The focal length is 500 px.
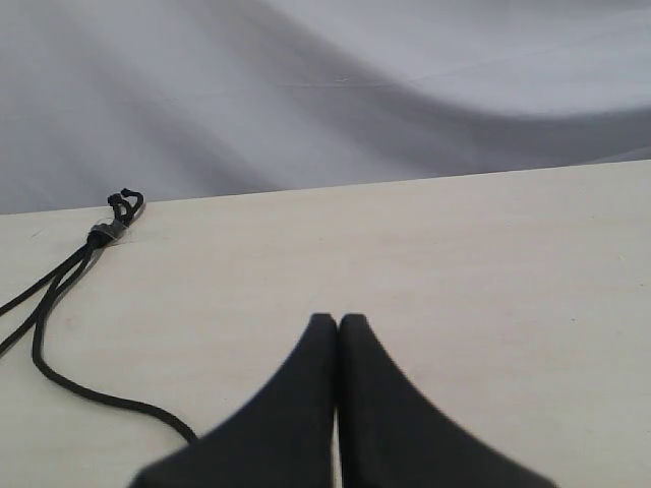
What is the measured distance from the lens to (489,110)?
0.919 m

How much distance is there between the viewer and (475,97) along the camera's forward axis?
911mm

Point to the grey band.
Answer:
[105, 232]

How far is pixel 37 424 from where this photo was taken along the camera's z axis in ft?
1.220

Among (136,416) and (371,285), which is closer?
(136,416)

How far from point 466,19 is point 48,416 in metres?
0.834

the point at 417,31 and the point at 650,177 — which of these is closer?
the point at 650,177

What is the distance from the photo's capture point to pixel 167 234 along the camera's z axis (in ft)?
2.038

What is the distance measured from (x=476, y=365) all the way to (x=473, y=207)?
26.1 centimetres

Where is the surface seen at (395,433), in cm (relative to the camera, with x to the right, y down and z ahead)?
(1.0, 2.8, 6.8)

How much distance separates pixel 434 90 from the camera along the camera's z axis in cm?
90.9

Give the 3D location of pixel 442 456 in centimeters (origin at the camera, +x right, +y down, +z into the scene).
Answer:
(1.4, 2.8, 6.1)

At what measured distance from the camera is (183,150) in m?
1.007

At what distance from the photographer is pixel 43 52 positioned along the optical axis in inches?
36.23

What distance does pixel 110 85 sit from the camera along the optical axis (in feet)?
3.115

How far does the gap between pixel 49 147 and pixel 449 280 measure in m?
0.882

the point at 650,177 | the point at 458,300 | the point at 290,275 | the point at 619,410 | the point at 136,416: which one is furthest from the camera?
the point at 650,177

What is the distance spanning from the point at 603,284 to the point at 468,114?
0.541 metres
